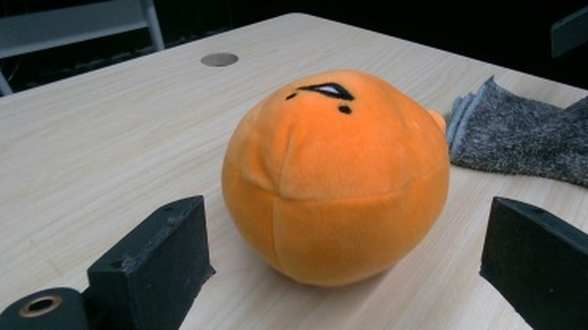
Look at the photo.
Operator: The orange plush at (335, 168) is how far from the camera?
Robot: 13.6 centimeters
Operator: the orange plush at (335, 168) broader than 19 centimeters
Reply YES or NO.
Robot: NO
